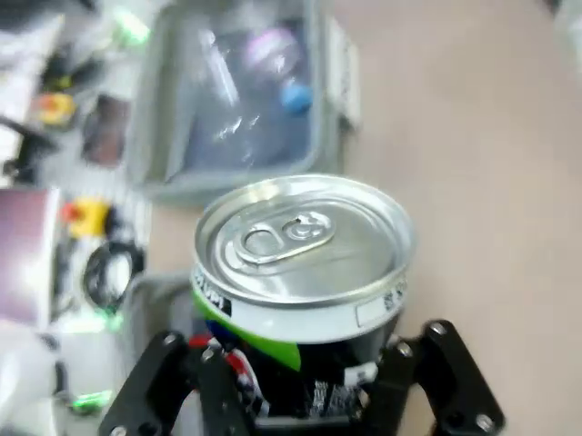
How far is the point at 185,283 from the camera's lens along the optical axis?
31.9 centimetres

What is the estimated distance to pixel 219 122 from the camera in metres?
0.390

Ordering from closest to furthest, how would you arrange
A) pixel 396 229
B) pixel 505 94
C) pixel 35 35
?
pixel 396 229 < pixel 505 94 < pixel 35 35

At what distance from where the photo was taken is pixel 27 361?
1.074 ft

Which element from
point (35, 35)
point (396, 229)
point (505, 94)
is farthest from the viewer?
point (35, 35)

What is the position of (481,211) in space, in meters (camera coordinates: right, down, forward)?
(0.196, -0.014, 0.303)

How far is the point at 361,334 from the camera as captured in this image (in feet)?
0.301

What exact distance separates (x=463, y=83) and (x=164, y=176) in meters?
0.378

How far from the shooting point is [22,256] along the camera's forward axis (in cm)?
55.9

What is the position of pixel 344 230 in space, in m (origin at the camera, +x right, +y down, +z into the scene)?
(0.019, 0.002, 0.116)

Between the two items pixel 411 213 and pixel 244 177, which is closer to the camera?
pixel 244 177

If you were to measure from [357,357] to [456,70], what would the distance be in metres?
0.384

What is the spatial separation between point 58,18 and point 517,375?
4.834 ft

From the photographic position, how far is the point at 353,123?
13.35 inches

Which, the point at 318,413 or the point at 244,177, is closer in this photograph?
the point at 318,413

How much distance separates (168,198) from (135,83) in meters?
0.515

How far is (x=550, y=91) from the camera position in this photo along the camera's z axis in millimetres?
303

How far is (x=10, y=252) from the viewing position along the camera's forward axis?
1.822 ft

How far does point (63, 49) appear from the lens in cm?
75.2

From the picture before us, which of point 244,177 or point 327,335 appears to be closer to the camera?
point 327,335

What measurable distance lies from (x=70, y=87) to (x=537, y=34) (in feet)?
3.362

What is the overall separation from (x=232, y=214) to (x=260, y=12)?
0.392 m

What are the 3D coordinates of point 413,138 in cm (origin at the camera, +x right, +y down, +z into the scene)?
(13.3, -9.4, 33.7)
